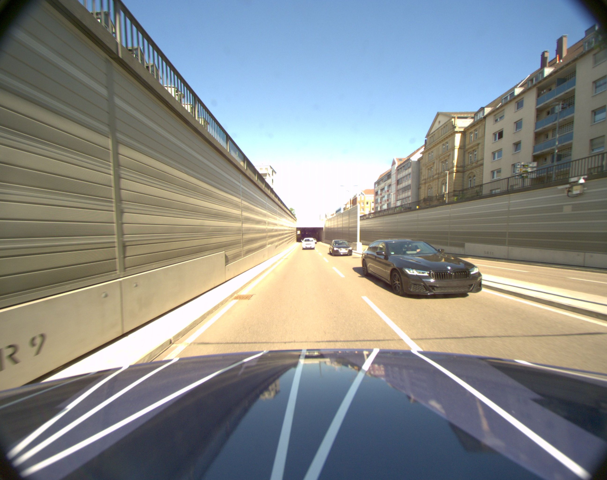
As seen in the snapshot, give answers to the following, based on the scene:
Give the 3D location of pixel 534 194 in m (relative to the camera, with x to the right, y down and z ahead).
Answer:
(14.15, -2.96, 13.10)

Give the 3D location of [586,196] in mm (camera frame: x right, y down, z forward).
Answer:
(14114, -2274, 10682)

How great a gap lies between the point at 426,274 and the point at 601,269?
37.6ft

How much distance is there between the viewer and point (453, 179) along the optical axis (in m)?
39.1

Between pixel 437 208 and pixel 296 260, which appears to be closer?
pixel 296 260

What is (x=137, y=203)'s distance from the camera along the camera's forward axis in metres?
3.49

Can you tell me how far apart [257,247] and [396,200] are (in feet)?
199

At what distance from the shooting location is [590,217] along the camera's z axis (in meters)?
10.5

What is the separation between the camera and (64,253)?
8.01 feet

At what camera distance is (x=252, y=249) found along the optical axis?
10.9 m

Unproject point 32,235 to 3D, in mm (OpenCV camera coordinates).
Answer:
(-2754, -72, 2158)

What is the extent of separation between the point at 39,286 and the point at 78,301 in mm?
463

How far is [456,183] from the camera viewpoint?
128 feet

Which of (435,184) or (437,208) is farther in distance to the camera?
(435,184)

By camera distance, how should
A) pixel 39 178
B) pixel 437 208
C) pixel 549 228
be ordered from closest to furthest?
pixel 39 178 < pixel 549 228 < pixel 437 208

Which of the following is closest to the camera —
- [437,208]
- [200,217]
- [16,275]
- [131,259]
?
[16,275]

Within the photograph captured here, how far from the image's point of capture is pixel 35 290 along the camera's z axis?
2.16 metres

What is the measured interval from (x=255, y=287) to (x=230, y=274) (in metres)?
0.99

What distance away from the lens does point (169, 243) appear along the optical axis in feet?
14.2

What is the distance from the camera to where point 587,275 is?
9.62 m

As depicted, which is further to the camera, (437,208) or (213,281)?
(437,208)

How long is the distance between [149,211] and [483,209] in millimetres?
21597

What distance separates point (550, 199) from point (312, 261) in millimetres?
14467
